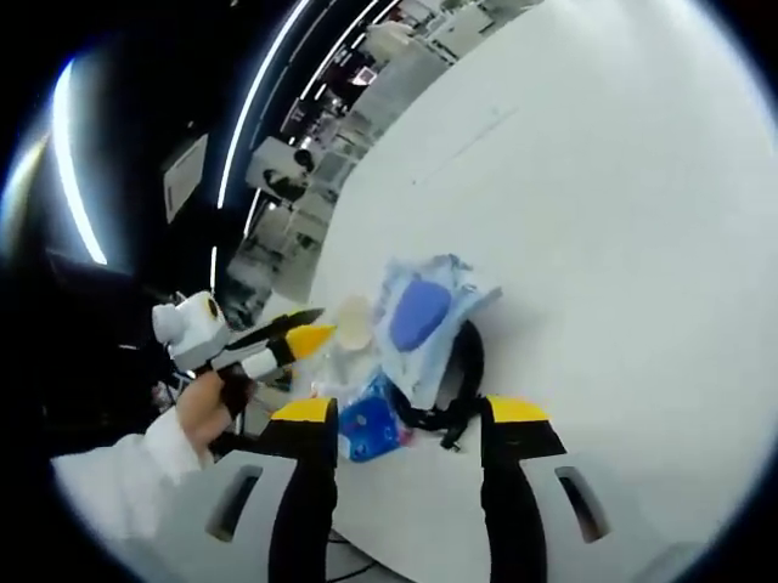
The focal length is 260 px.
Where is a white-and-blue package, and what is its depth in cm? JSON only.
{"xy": [417, 369], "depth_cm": 19.6}
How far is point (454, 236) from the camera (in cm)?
30.3
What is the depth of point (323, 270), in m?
0.765
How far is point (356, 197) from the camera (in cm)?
78.3
